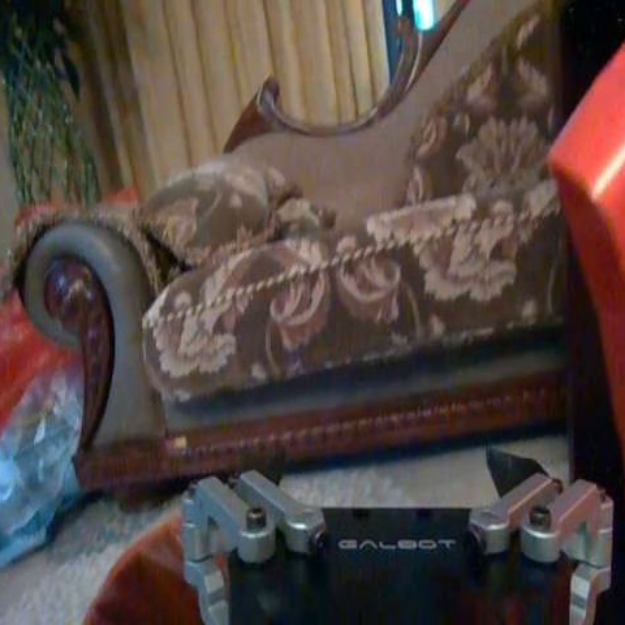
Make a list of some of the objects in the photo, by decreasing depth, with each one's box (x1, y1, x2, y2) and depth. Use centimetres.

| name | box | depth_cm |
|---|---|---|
| beige curtain | [86, 0, 389, 195] | 232.4 |
| floral cushion | [273, 197, 336, 238] | 150.3 |
| floral cushion | [405, 4, 557, 204] | 138.4 |
| floral cushion | [139, 155, 298, 267] | 107.7 |
| brown floral sofa | [8, 0, 566, 488] | 87.5 |
| floral cushion | [143, 177, 564, 400] | 85.6 |

